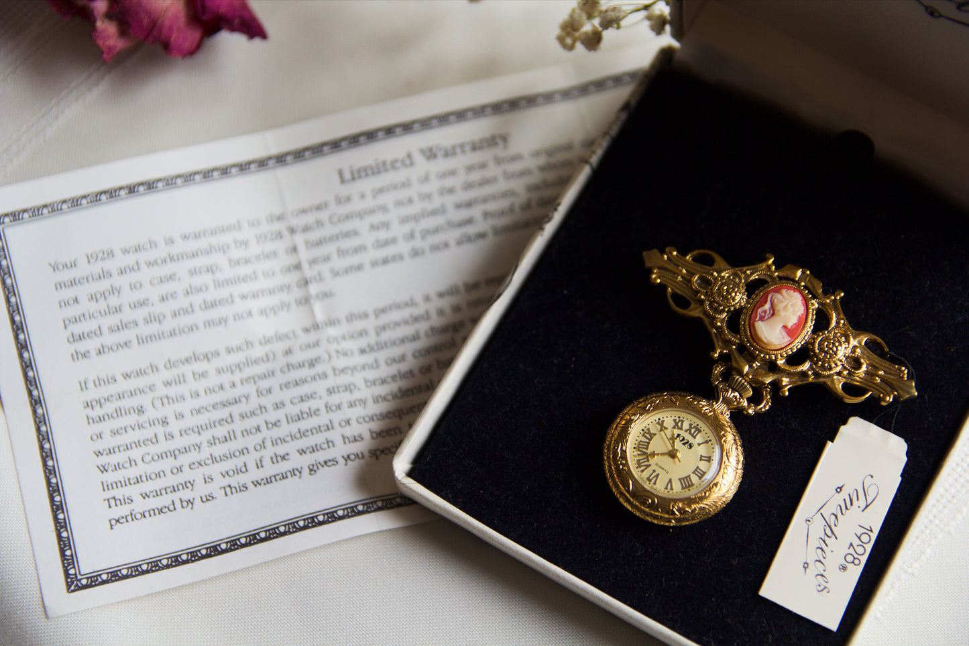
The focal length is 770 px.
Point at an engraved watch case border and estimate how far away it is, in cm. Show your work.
Location: (670, 504)
Opposite edges: (603, 447), (739, 477)
Apparent size = sqrt((739 - 603)**2 + (477 - 447)**2) = 139 px
Physical size ~ 2.4 cm
Distance = focal length * physical size / apparent size = 770 * 2.4 / 139 = 13.3 cm
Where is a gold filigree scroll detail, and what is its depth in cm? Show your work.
Location: (759, 362)
Opposite edges: (642, 255), (908, 397)
Apparent size = sqrt((908 - 642)**2 + (397 - 255)**2) = 302 px
Physical size ~ 5.5 cm
Distance = focal length * physical size / apparent size = 770 * 5.5 / 302 = 14.0 cm
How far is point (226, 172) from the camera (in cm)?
16.9
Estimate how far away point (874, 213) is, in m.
0.148
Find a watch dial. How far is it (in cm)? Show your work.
Location: (673, 453)
Opposite edges: (629, 439), (719, 467)
Apparent size = sqrt((719 - 629)**2 + (467 - 439)**2) = 94 px
Physical size ~ 1.7 cm
Distance = focal length * physical size / apparent size = 770 * 1.7 / 94 = 13.9 cm
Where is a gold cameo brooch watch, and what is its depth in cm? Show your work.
Location: (756, 355)
Opposite edges: (619, 498), (837, 291)
Apparent size = sqrt((837 - 619)**2 + (498 - 291)**2) = 301 px
Physical size ~ 5.4 cm
Distance = focal length * physical size / apparent size = 770 * 5.4 / 301 = 13.8 cm
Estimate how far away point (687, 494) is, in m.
0.133
